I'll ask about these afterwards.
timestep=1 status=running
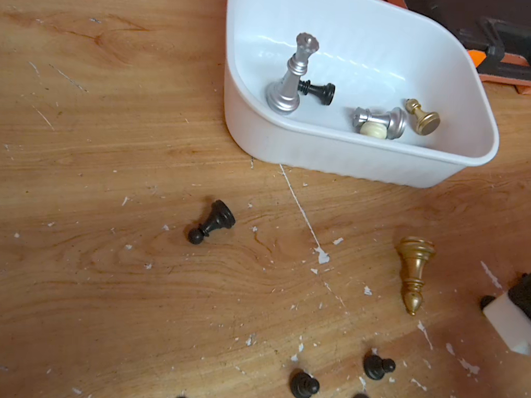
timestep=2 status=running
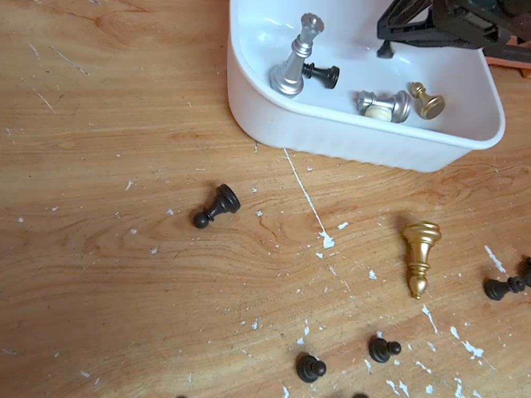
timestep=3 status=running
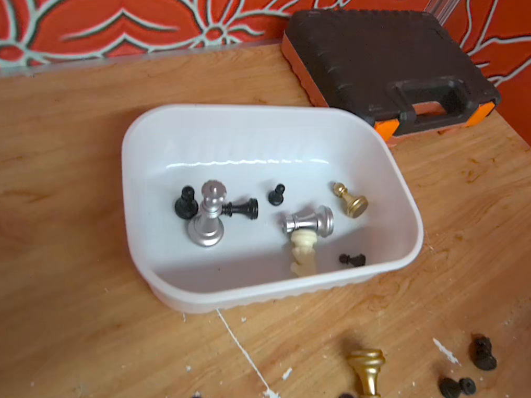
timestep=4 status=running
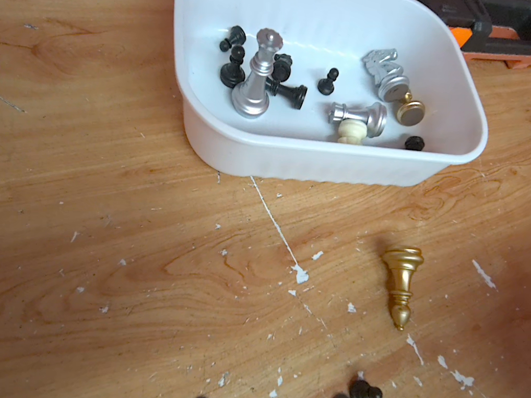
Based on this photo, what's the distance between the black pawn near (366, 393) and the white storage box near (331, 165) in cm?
Roughly 14.3cm.
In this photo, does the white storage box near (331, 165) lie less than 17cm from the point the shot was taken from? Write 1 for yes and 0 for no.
0
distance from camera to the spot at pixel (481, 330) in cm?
Roughly 28.0cm.
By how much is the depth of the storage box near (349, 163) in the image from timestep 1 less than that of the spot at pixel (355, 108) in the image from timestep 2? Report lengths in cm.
5.6cm.
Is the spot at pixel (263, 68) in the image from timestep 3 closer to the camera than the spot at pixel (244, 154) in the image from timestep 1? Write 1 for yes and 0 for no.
0
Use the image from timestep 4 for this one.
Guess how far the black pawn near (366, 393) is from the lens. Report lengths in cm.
Roughly 21.9cm.
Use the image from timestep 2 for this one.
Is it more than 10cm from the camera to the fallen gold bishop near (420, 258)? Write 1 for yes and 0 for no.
1
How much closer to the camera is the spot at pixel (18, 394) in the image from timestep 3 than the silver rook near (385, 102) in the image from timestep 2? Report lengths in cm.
10.9cm.
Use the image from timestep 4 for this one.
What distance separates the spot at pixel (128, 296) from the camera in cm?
Roughly 21.3cm.
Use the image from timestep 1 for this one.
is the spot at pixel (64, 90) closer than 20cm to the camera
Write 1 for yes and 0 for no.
0
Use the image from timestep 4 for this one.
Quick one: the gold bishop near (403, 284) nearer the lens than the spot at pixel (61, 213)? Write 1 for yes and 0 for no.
0
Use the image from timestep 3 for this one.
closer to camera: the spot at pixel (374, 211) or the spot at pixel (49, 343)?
The spot at pixel (49, 343).
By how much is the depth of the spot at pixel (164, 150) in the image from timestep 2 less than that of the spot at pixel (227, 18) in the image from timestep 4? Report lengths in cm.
5.1cm.
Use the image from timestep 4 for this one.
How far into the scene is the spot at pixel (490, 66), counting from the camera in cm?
Roughly 44.7cm.
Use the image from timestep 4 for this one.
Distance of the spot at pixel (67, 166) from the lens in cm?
Roughly 23.5cm.
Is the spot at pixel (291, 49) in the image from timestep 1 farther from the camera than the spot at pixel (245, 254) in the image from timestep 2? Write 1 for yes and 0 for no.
1
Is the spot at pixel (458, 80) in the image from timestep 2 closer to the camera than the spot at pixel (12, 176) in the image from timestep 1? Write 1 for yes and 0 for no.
0
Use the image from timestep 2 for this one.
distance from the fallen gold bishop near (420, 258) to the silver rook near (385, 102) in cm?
Roughly 14.0cm.
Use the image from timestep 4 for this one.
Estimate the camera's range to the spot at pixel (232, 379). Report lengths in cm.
Roughly 21.1cm.
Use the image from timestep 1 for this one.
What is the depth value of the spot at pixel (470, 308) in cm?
Roughly 29.7cm.
